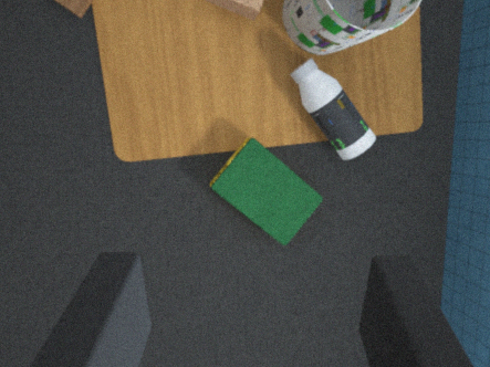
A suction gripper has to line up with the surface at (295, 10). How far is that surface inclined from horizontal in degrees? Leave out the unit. 87
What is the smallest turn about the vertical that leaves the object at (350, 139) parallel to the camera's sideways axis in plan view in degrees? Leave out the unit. 51
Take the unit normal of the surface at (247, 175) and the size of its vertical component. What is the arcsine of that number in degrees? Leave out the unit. 90
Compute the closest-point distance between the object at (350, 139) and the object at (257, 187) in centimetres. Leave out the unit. 5.2
